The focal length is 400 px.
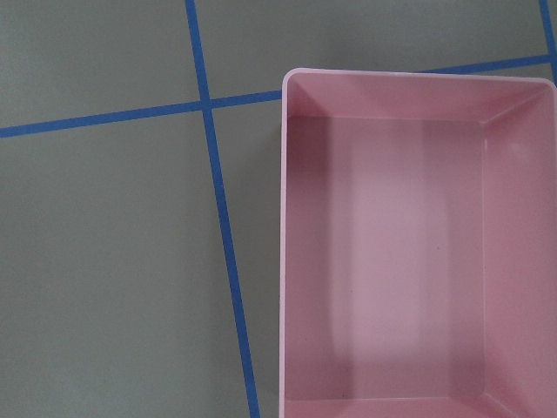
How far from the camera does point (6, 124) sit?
421 millimetres

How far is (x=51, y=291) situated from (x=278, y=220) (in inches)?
9.62

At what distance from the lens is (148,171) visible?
0.43 m

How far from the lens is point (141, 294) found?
42.0cm

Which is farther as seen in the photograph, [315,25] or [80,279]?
[315,25]

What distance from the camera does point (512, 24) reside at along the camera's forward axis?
46.3 centimetres

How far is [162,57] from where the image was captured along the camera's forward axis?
436 millimetres

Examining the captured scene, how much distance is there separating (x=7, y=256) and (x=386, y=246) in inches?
15.57

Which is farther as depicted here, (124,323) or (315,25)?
(315,25)

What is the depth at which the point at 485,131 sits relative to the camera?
1.473 feet

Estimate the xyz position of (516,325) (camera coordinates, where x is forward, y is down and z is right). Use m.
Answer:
(0.393, 0.111, 0.231)

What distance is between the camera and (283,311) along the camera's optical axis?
32.8 centimetres

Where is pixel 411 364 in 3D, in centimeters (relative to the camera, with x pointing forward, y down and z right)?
(43.1, 16.3, 14.1)

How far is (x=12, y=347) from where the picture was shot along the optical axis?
16.08 inches

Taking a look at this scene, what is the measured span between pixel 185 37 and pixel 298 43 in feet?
0.40

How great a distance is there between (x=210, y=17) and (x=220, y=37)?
0.03 meters

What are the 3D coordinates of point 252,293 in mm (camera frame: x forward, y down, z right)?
(427, 86, -28)

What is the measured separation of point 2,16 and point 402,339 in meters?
0.55

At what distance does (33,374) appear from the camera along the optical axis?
408 millimetres

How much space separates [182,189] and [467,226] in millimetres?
312
